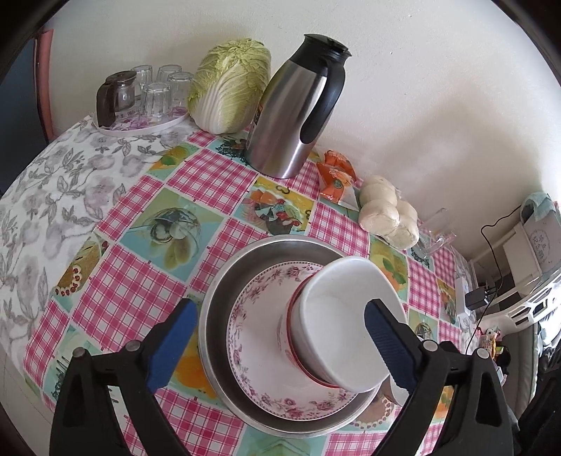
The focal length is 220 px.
(1) Camera-to-pixel column 391, row 190 range, in m? Answer in a sentence.
Solution: It's 0.402 m away.
(2) What's the range from the camera to pixel column 426, row 101, in m? Tell me briefly.
Solution: Depth: 0.332 m.
(3) Measure the straight-line distance from pixel column 391, row 190 to pixel column 426, row 101. (Unit: m) Tell me briefly.
Solution: About 0.253 m.
(4) What distance is pixel column 369, row 284 from the camera at, in m? Tell me briefly.
Solution: Close to 0.198 m.
(5) 0.2 m — is pixel column 427, row 268 closer than that to the camera? Write 1 for yes and 0 for no.
Solution: 0
(6) How far does pixel column 427, row 268 sit from pixel column 446, row 143, in m? Tell me briefly.
Solution: Close to 0.330 m.
